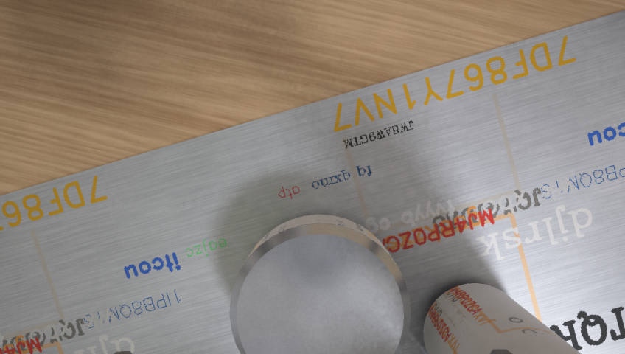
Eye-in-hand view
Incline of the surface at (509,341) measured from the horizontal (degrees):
90
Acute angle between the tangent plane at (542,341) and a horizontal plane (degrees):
90
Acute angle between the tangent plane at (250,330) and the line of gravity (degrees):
90
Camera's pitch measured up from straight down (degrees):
4
